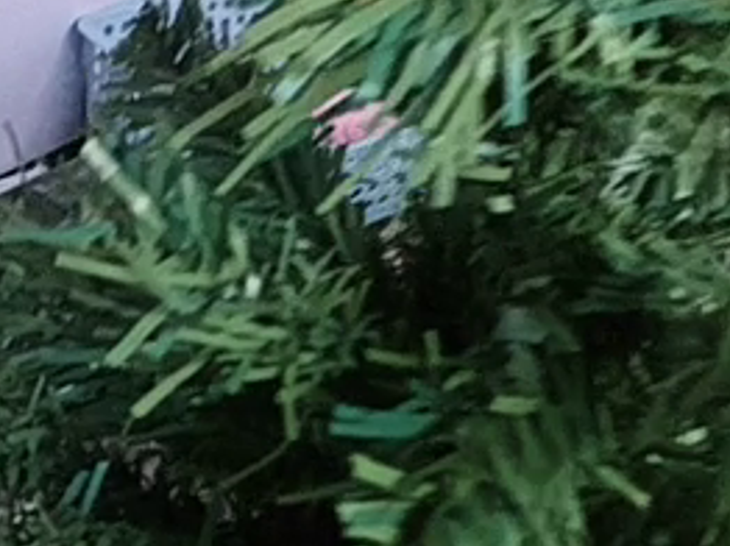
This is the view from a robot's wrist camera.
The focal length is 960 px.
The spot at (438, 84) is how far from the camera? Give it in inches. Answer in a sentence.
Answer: From the viewpoint of this photo, the spot at (438, 84) is 4.0 in away.
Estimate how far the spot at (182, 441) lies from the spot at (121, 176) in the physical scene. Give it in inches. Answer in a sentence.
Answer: The segment joining the spot at (121, 176) and the spot at (182, 441) has a length of 2.2 in.
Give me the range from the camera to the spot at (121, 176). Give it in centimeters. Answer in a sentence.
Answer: From the lens, the spot at (121, 176) is about 10.8 cm away.
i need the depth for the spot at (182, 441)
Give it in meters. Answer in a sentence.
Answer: The camera sees the spot at (182, 441) at a depth of 0.150 m.
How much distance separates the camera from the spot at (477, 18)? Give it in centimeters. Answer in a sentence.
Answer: Seen from the camera, the spot at (477, 18) lies at a depth of 9.7 cm.
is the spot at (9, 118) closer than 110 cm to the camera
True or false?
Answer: true
